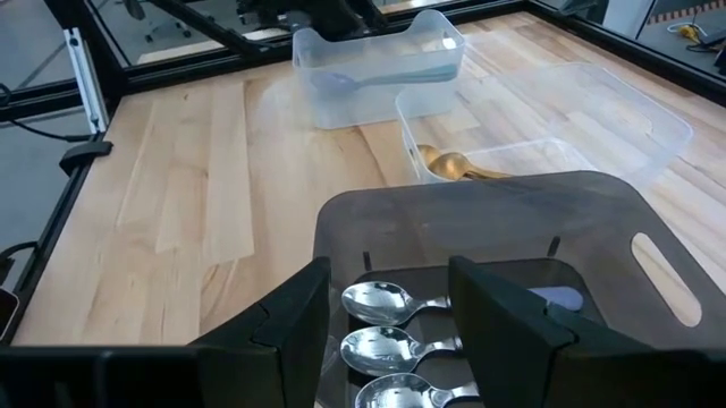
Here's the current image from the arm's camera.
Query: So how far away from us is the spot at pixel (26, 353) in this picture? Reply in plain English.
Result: The spot at pixel (26, 353) sits 3.4 centimeters from the camera.
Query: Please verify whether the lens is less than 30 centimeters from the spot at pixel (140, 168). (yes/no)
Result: no
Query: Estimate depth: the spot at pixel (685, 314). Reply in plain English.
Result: From the viewpoint of this photo, the spot at pixel (685, 314) is 24.9 centimeters away.
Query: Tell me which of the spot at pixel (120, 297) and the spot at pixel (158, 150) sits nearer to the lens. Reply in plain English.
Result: Of the spot at pixel (120, 297) and the spot at pixel (158, 150), the lower depth value goes to the spot at pixel (120, 297).
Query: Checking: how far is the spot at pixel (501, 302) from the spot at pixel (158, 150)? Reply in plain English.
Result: The actual distance between the spot at pixel (501, 302) and the spot at pixel (158, 150) is close to 49.6 centimeters.
